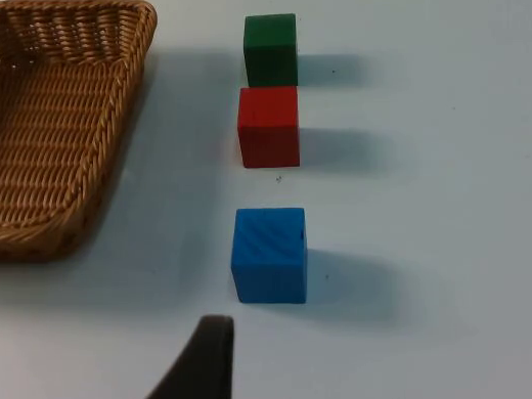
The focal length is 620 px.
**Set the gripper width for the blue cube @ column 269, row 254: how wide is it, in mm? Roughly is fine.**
50

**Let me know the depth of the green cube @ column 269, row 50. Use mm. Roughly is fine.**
566

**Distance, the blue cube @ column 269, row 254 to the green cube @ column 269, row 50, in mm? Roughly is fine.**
226

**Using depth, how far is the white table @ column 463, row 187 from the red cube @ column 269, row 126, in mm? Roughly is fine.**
166

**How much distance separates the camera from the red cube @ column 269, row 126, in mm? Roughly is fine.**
502

